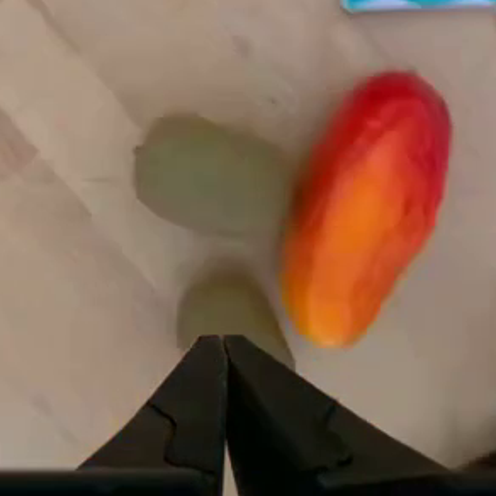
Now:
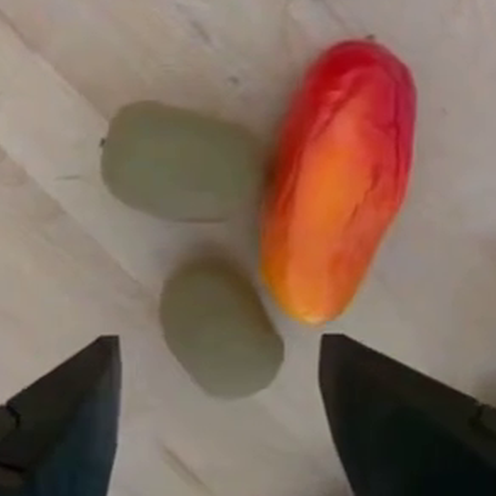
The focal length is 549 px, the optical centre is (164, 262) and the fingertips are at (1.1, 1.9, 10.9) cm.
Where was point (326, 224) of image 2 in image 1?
[353, 250]
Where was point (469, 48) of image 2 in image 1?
out of view
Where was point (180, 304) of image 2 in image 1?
[197, 317]
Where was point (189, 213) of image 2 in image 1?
[215, 226]
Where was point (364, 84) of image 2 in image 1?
[403, 116]
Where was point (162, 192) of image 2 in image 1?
[192, 204]
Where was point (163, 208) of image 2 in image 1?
[191, 219]
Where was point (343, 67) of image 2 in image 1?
[383, 97]
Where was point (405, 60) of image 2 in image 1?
[444, 95]
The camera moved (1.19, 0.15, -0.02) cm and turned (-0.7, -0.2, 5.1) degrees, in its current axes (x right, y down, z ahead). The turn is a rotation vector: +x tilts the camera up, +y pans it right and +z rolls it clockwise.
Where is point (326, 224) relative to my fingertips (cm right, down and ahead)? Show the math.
In image 1: (353, 250)
Lens distortion: small
With the camera's turn undone = (353, 250) rotated by (0.7, 0.2, -5.1) degrees = (353, 226)
Shift in x = 353 − 326 = 27 px
Pixels from centre = 353 − 164 = 189 px
Depth = (focal length × move right − pixels from centre × move ahead) / shift = (549 × 1.19 − 189 × (-0.02)) / 27 = (653.31 − (-3.78)) / 27 = 657.09 / 27 = 24.3 cm
Right of the camera = (x − centre x) × depth / focal length = (326 − 164) × 24.3 / 549 = 7.2 cm
Down from the camera = (y − centre y) × depth / focal length = (224 − 262) × 24.3 / 549 = -1.7 cm
From the fingertips = (right, down, depth) − fingertips = (7.2, -1.7, 24.3) − (1.1, 1.9, 10.9) = (6.1, -3.6, 13.4) cm
Between the fingers? no
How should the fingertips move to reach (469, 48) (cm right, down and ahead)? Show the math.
In image 1: out of view, so can't triangulate
Depth by eye ≈ 25.5 cm
Right of the camera ≈ 14.4 cm
Down from the camera ≈ -10.1 cm
From the fingertips = (right, down, depth) − fingertips = (14.4, -10.1, 25.5) − (1.1, 1.9, 10.9) = (13.3, -12.0, 14.6) cm
Between the fingers? no
